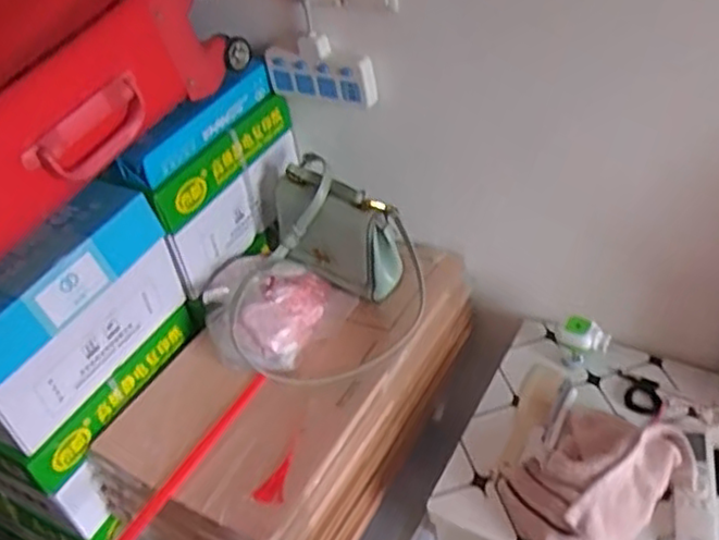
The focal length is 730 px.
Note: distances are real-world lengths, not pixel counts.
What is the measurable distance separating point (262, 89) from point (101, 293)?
0.390 m

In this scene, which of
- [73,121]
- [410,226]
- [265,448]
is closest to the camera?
[73,121]

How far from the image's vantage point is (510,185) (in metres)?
1.166

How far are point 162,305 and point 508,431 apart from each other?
53.1cm

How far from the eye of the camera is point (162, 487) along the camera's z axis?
0.978 m

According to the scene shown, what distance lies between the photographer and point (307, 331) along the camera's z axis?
109.6 centimetres

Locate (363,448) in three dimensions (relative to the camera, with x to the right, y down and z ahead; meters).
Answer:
(0.006, 0.248, 1.018)

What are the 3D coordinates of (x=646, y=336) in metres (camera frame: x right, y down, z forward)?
(0.458, 0.107, 1.144)

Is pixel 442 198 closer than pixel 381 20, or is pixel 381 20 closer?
pixel 381 20

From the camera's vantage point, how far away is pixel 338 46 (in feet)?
3.363

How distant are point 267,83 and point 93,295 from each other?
0.413 m

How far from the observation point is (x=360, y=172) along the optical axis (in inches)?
45.22

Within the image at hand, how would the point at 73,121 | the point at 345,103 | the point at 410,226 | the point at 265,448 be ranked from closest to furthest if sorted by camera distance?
the point at 73,121 < the point at 265,448 < the point at 345,103 < the point at 410,226

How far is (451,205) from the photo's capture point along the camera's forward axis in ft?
3.877

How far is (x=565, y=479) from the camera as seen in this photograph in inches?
35.15

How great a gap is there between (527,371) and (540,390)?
0.130 feet

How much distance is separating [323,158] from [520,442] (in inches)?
20.55

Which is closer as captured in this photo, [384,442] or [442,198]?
[384,442]

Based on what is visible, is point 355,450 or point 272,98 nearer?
point 355,450

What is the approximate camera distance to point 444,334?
46.13 inches

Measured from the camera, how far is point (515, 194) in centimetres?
117.0

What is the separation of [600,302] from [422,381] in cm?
32.1

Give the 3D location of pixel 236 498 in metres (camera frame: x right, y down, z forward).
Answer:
(-0.156, 0.290, 0.933)
